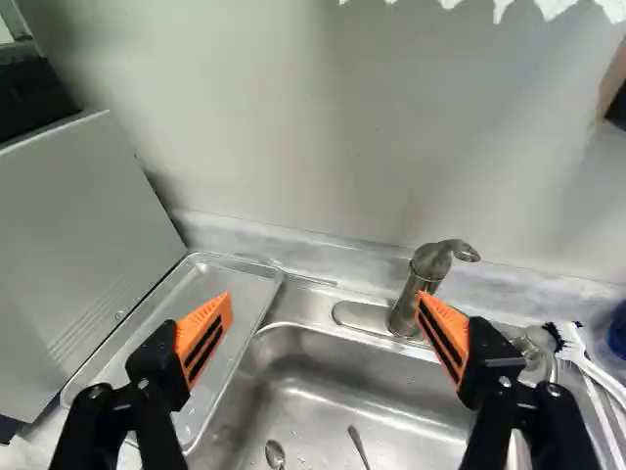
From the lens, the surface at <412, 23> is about 22.7 cm away.
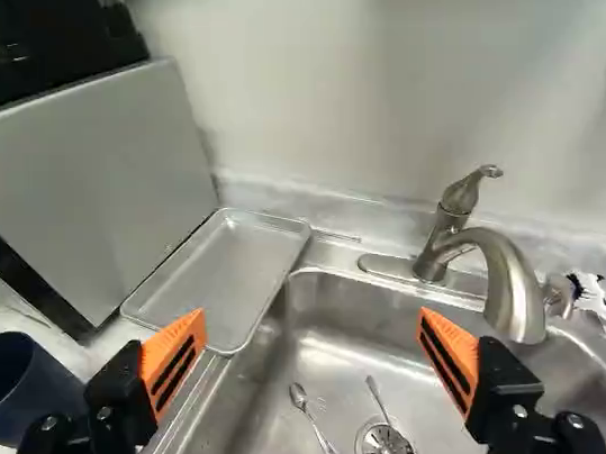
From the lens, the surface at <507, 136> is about 39.9 cm away.
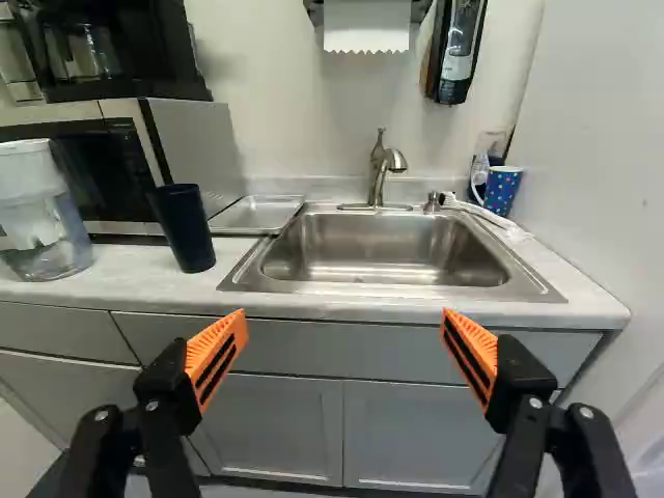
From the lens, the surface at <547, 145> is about 57.5 cm away.
